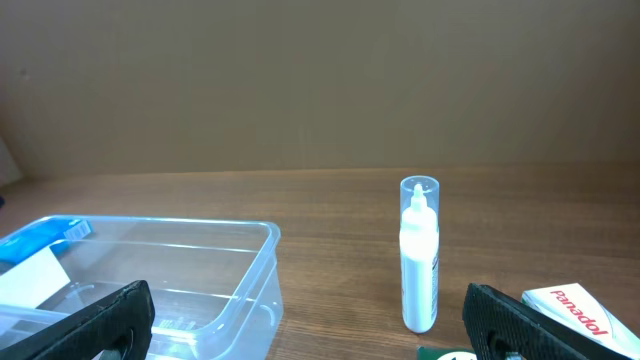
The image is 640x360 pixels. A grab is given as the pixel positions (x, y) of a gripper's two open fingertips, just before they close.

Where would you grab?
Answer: [[386, 216], [451, 223]]

